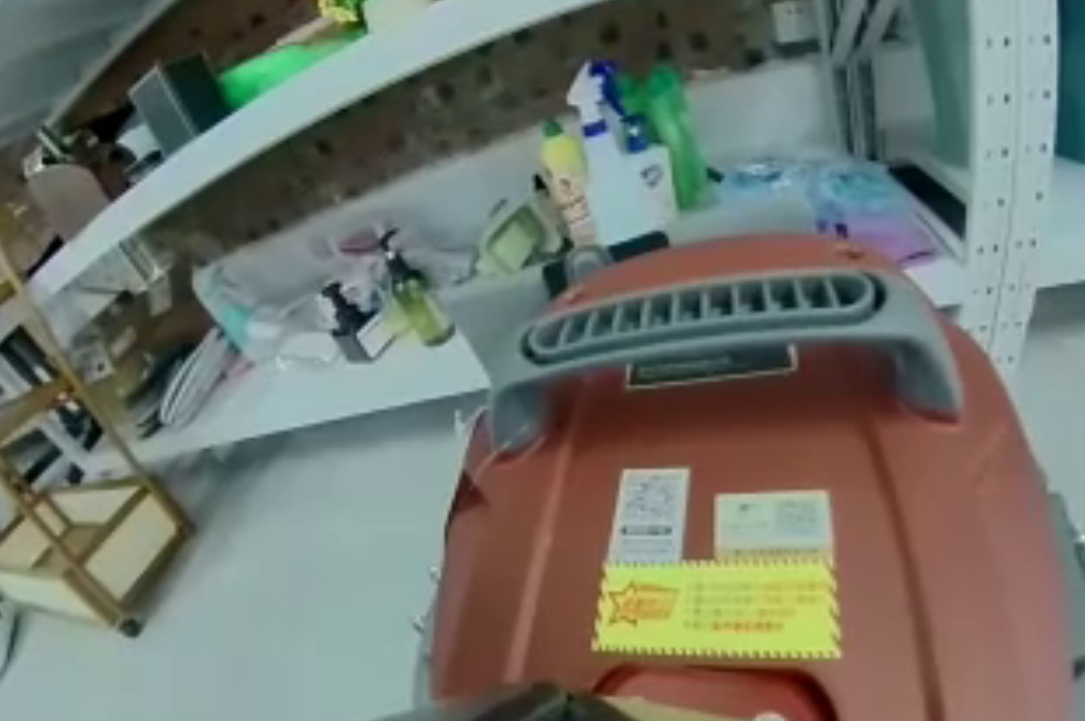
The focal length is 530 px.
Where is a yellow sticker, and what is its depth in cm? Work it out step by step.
Position in the image: (719, 610)
Opposite edges: (596, 610), (838, 610)
Apparent span = 838 - 596 = 242 px
Actual span ≈ 6.3 cm
Distance = focal length × actual span / apparent span = 530 × 6.3 / 242 = 13.8 cm
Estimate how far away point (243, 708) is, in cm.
69.5
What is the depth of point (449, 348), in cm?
82.0
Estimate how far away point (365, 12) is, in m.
0.634
